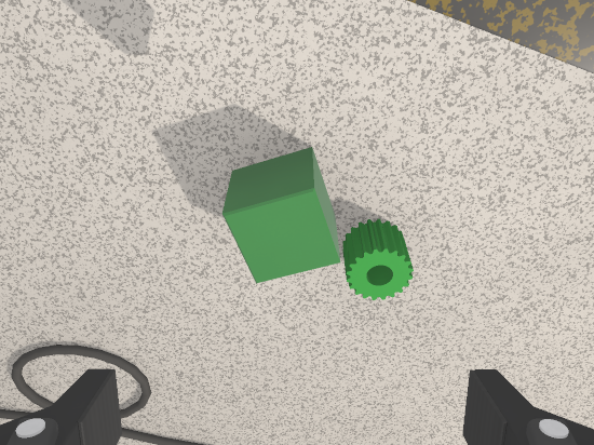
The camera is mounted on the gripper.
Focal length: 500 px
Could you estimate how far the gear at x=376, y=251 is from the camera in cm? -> Roughly 19.0cm.
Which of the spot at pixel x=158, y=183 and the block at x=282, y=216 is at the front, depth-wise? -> The block at x=282, y=216 is closer to the camera.
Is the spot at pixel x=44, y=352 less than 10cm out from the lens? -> no
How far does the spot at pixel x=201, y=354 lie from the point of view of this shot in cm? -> Depth: 25.4cm.
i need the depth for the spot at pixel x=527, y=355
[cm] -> I'd say 25.3cm.
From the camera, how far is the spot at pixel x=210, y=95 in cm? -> Roughly 17.8cm.
